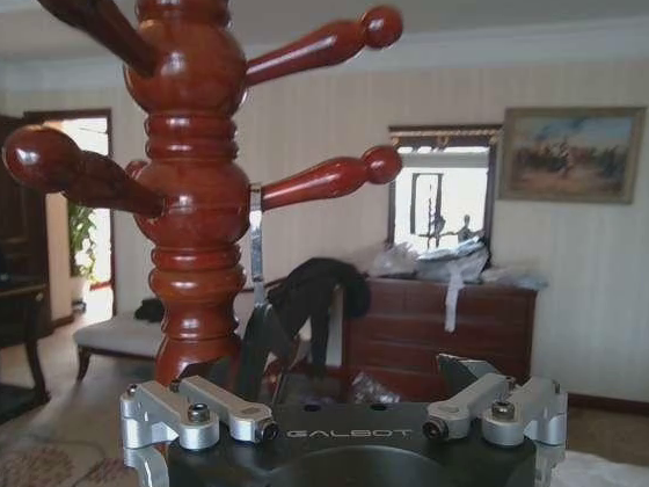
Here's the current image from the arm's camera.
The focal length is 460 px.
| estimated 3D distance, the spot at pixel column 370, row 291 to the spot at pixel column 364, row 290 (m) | 0.06 |
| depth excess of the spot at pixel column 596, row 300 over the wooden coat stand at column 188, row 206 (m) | 2.79 |
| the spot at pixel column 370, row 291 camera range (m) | 2.95 |
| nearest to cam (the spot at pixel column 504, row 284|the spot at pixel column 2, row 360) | spot at pixel column 504, row 284 |
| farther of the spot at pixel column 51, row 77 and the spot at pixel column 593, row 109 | spot at pixel column 51, row 77 |
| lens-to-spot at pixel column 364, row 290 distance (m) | 2.91 |
